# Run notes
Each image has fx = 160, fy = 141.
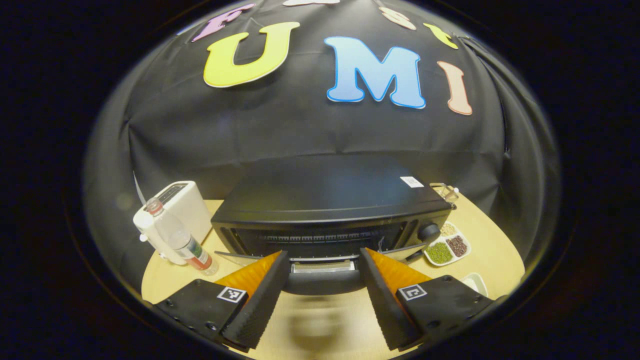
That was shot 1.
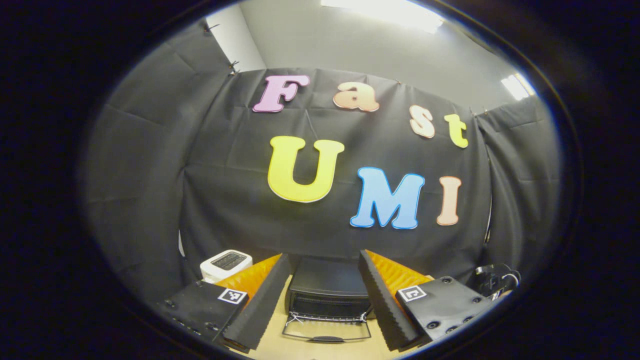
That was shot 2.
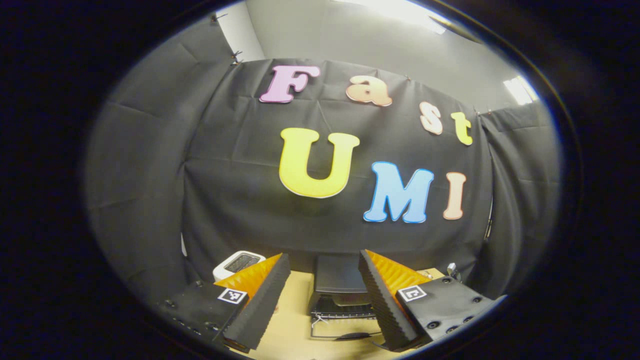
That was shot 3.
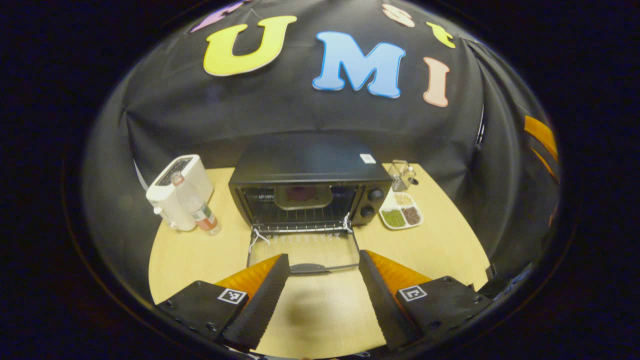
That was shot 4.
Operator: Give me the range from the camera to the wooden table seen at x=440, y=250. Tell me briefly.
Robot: It's roughly 36.1 cm from the lens.
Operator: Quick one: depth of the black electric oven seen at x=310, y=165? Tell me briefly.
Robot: 34.5 cm, roughly.
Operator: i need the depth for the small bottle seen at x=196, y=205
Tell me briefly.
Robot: Depth: 30.2 cm.
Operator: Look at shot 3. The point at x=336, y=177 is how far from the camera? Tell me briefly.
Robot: I'd say 70.2 cm.
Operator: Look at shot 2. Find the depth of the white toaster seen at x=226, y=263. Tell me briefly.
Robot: It's 44.9 cm away.
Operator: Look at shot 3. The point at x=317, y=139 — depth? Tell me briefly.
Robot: Roughly 71.9 cm from the viewpoint.
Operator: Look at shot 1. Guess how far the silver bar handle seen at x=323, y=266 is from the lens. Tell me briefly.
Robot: 14.0 cm, roughly.
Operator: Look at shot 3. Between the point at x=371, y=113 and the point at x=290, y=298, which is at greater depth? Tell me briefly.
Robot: Probably the point at x=371, y=113.
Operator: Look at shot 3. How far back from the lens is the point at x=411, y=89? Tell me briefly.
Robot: The camera is 72.5 cm from the point at x=411, y=89.
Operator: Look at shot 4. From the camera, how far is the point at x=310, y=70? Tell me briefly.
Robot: Somewhere near 41.6 cm.
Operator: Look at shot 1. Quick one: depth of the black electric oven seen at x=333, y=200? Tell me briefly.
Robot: Close to 21.3 cm.
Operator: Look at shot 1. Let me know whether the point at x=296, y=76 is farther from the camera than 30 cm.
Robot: yes
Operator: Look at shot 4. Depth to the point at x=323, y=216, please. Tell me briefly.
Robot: I'd say 42.6 cm.
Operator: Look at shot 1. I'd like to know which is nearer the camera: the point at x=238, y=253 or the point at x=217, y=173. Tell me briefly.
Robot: It looks like the point at x=238, y=253 is nearer.
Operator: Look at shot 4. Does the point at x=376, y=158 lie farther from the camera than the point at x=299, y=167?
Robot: yes
